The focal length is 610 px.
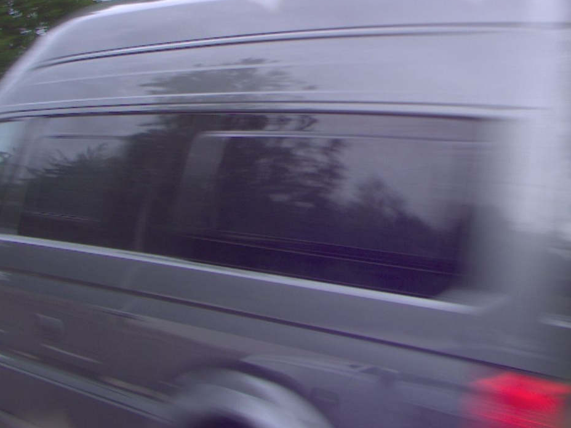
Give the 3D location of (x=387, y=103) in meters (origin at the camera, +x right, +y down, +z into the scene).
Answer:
(0.41, -0.43, 2.44)

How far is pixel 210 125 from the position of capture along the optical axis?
9.57ft

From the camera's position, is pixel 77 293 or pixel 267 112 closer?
pixel 267 112

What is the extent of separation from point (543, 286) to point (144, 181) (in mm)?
1987

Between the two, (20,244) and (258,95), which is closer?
(258,95)

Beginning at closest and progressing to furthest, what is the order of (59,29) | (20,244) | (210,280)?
(210,280)
(20,244)
(59,29)

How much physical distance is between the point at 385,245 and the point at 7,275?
103 inches

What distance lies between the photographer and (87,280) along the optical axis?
10.8 ft

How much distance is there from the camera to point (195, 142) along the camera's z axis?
306cm

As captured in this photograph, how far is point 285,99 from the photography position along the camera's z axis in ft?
8.96

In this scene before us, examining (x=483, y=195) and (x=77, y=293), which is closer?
(x=483, y=195)

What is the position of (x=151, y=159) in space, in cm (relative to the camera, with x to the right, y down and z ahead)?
(-65, -26, 320)

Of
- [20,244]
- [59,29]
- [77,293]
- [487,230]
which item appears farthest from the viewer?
[59,29]

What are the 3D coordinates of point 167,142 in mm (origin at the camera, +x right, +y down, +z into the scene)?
(-575, -339, 3203)

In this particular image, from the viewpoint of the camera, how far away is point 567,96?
2032 millimetres

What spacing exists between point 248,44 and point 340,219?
3.71 ft

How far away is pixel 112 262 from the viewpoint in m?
3.18

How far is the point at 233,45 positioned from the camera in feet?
10.3

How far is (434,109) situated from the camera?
7.59 ft

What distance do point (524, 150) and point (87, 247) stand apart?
2.28 metres

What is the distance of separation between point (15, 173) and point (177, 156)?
4.56ft

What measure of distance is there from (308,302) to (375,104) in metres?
0.81

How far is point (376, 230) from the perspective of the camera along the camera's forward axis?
222 cm
